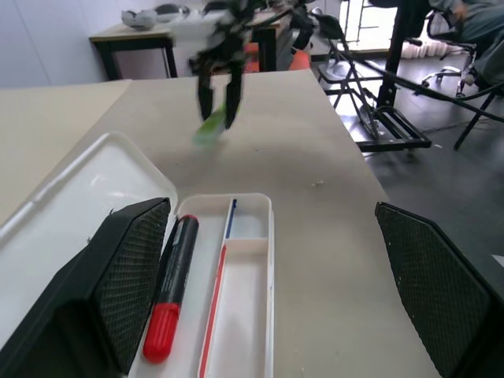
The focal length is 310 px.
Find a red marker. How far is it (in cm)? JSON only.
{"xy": [158, 342], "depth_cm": 18.8}
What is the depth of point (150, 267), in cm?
8.4
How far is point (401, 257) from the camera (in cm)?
8.8
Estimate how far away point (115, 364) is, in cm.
6.5
